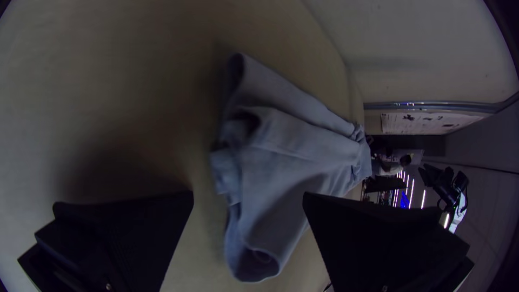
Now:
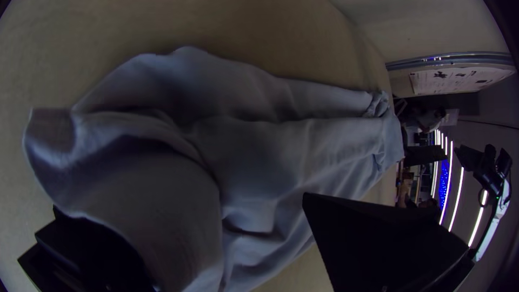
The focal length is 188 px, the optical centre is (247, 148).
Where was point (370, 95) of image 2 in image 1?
[353, 126]
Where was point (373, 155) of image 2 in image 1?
[351, 167]
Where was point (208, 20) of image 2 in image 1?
[302, 64]
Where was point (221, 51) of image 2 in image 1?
[305, 83]
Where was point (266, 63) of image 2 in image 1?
[317, 95]
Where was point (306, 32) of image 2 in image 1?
[329, 78]
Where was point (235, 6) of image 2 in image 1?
[309, 57]
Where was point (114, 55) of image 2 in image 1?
[275, 66]
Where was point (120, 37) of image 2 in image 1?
[277, 57]
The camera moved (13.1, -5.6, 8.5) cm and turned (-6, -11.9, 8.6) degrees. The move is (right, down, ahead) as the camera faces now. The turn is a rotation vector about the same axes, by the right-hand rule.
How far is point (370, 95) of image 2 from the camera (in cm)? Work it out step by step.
In image 1: (353, 126)
Lens distortion: too large to triangulate
Estimated depth ≈ 29.0 cm
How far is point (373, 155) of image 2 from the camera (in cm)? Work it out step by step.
In image 1: (351, 167)
Lens distortion: too large to triangulate
Estimated depth ≈ 29.0 cm
